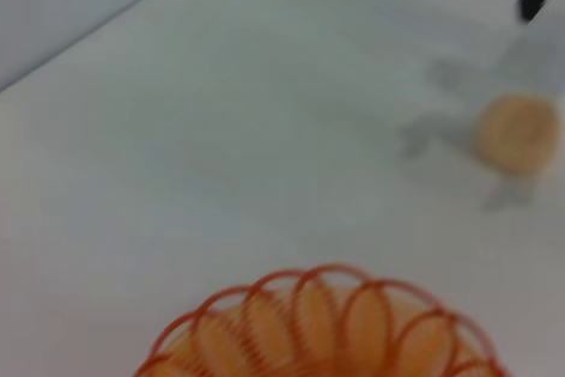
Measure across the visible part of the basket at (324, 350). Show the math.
True size ≈ 18.9 cm
Edges: (159, 336), (485, 336)
Size in pixels = 485 - 159 = 326 px
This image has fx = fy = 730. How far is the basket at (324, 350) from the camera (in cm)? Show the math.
Depth = focal length × true size / size in pixels = 730 × 18.9 / 326 = 42.3 cm
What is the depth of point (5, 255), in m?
0.443
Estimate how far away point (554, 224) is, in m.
0.510
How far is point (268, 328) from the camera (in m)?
0.381
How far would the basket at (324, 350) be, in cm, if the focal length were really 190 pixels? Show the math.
Depth = focal length × true size / size in pixels = 190 × 18.9 / 326 = 11.0 cm
